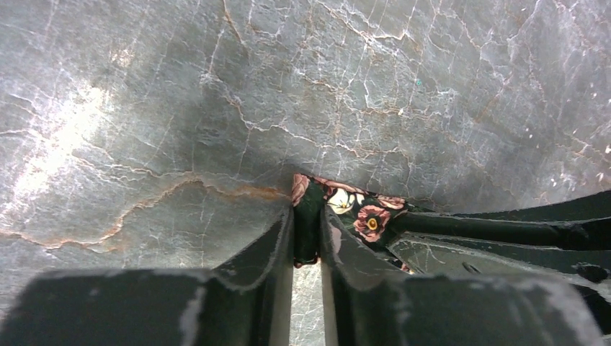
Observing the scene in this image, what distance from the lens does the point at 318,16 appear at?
13.6 cm

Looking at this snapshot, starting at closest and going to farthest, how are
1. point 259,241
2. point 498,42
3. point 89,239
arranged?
point 259,241, point 89,239, point 498,42

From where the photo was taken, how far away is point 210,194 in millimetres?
135

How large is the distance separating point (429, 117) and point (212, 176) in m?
0.12

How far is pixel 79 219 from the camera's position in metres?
0.12

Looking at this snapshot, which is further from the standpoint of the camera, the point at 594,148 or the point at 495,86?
the point at 594,148

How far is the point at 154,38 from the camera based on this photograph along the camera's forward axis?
113mm

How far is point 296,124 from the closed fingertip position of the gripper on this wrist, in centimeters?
4.2

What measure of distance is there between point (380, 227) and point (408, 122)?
0.195 feet

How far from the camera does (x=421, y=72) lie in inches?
6.57

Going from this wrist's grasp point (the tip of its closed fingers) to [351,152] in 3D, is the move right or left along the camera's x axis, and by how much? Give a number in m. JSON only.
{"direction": "right", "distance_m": 0.023}

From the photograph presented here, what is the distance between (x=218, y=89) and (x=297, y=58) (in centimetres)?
3.7

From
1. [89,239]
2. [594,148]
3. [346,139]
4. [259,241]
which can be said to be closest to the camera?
[259,241]

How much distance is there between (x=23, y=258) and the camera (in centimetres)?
11.2

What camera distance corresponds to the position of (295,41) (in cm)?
13.4

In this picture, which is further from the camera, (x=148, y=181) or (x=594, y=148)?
(x=594, y=148)

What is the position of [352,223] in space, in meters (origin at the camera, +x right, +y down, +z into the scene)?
(0.022, 0.025, 0.159)

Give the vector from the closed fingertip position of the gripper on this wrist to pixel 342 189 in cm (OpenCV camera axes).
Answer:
(1.8, -1.0, 0.9)

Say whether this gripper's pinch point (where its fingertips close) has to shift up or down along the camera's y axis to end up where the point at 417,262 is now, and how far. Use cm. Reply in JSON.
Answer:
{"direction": "down", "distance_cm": 2.7}

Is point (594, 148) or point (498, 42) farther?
point (594, 148)

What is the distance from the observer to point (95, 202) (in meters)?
0.12

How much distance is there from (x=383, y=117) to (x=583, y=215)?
0.10 m

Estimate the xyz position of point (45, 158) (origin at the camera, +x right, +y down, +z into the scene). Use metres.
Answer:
(-0.093, -0.005, 0.108)

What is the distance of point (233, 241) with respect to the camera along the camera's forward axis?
146 mm

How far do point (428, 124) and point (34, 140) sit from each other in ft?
0.58

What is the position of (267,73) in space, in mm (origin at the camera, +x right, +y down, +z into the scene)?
(-18, -43, 133)

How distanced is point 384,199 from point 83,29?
14.9 centimetres
